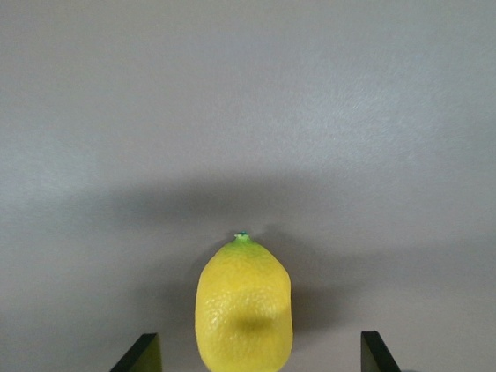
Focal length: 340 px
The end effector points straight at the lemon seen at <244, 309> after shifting 0.4 in left and 0.1 in up.
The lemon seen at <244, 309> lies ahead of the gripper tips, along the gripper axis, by 1.0 in.
